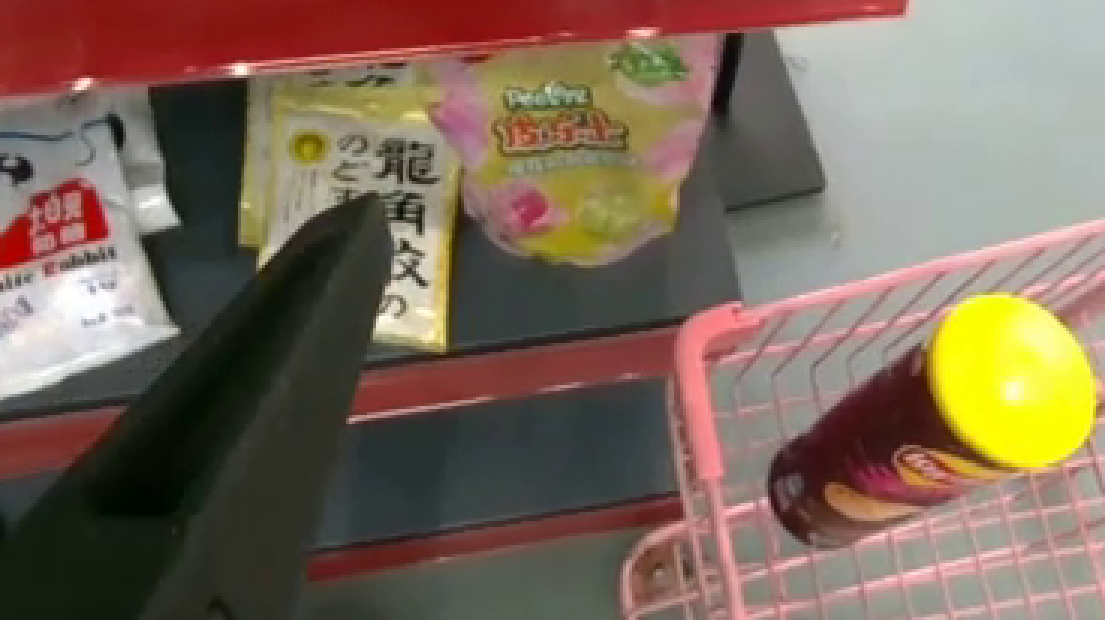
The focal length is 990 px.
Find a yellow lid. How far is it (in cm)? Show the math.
Pixel: (1010, 371)
Opposite edges: (946, 317), (1076, 447)
Size in the image = √((1076 - 946)² + (447 - 317)²) = 184 px
True size ≈ 6.8 cm
Depth = focal length × true size / size in the image = 990 × 6.8 / 184 = 36.6 cm
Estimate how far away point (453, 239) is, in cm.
68.6
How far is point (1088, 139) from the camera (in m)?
1.442
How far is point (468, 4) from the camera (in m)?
0.300
